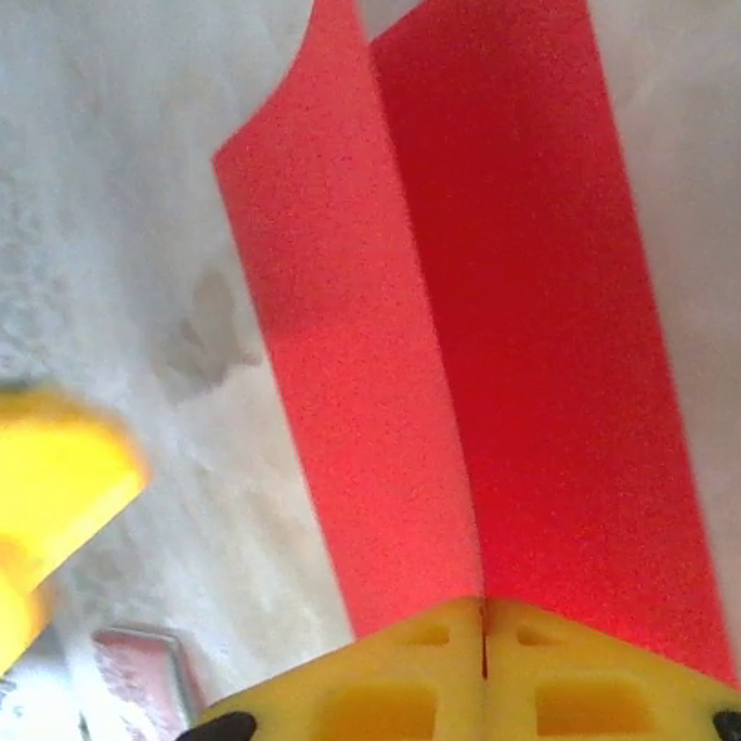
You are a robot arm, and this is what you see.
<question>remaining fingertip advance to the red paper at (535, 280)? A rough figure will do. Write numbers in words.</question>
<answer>One inch</answer>
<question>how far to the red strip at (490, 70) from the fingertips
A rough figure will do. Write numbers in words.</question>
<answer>Three inches</answer>
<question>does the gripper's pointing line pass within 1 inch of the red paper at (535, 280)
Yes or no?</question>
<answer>No</answer>
